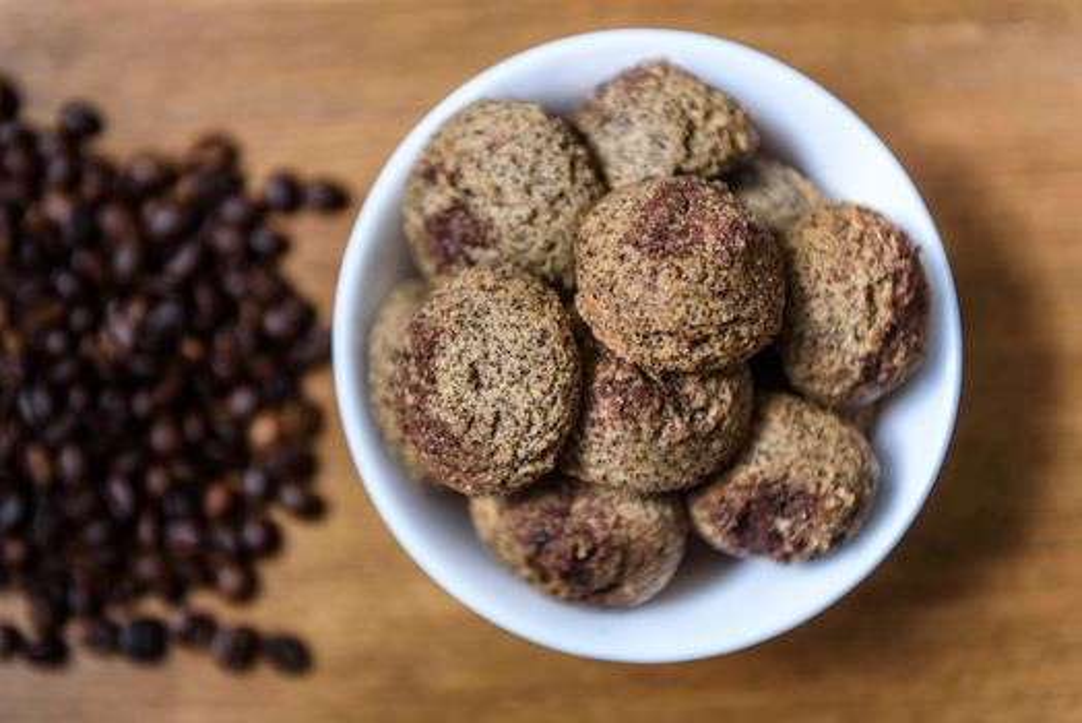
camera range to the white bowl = 14.6in.
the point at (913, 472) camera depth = 14.1in.
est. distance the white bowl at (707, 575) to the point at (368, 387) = 3.3in.
